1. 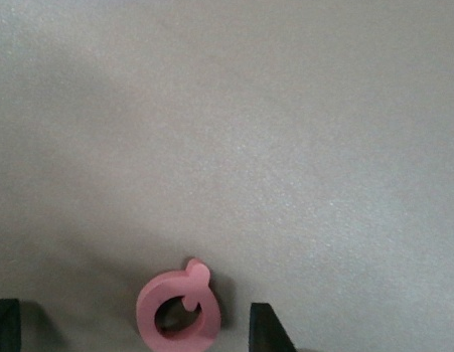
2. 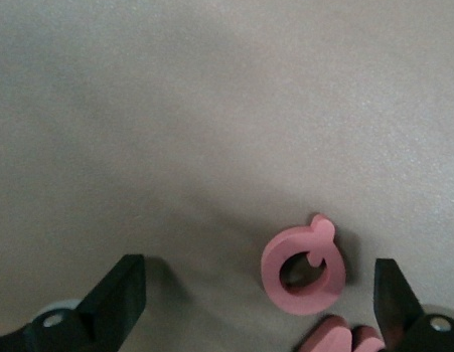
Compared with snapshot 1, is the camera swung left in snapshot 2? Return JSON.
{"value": "yes"}
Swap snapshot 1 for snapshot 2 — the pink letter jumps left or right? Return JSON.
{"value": "right"}
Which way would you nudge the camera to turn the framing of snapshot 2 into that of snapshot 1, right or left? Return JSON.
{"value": "right"}
